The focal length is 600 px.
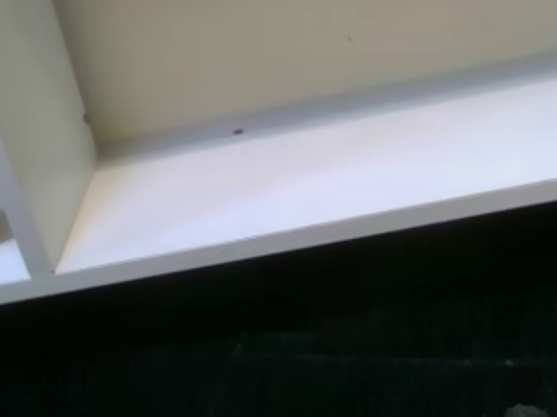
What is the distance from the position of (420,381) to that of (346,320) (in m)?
0.06

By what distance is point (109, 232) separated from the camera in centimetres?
34.0

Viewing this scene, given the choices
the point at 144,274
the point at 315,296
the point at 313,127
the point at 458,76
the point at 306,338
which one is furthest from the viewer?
the point at 458,76

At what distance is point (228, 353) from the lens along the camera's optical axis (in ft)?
1.20

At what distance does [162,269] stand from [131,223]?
0.05 m

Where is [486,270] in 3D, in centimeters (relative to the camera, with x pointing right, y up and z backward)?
(13.2, -4.1, -40.5)

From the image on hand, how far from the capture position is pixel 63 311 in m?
0.43

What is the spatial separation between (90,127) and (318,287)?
8.38 inches

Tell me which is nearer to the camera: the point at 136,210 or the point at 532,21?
the point at 136,210

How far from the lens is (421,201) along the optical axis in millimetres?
320

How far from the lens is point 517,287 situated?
387 millimetres

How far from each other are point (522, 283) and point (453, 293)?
42mm

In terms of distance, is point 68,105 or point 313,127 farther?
point 313,127

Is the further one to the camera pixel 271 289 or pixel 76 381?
pixel 271 289

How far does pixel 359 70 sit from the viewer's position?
0.48 meters

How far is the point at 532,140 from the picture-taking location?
365 mm

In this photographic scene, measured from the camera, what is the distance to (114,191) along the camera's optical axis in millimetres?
391

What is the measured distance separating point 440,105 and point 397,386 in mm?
207

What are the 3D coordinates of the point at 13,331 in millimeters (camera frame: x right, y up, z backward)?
(-193, -90, -417)

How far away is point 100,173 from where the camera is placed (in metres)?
0.42

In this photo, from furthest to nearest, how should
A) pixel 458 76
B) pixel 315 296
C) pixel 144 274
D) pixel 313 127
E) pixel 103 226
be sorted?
pixel 458 76, pixel 313 127, pixel 315 296, pixel 103 226, pixel 144 274

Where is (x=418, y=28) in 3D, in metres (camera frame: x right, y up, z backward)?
(0.105, 0.137, -0.477)

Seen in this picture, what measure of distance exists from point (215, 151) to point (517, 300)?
0.710 feet
